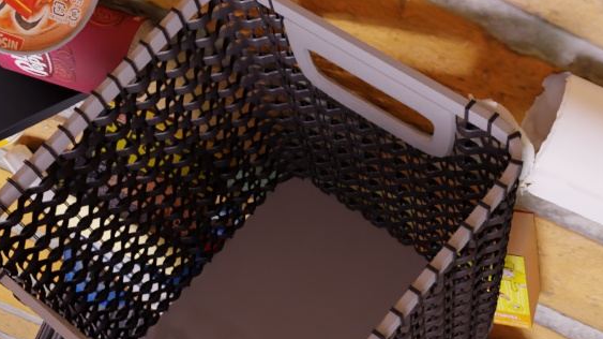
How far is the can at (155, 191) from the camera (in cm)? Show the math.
Endpoints: (23, 194), (259, 194)
Real span: about 19.9 cm
Span in the image = 259 - 23 = 236 px
Focal length: about 980 px
Distance = focal length * real span / span in the image = 980 * 19.9 / 236 = 82.6 cm
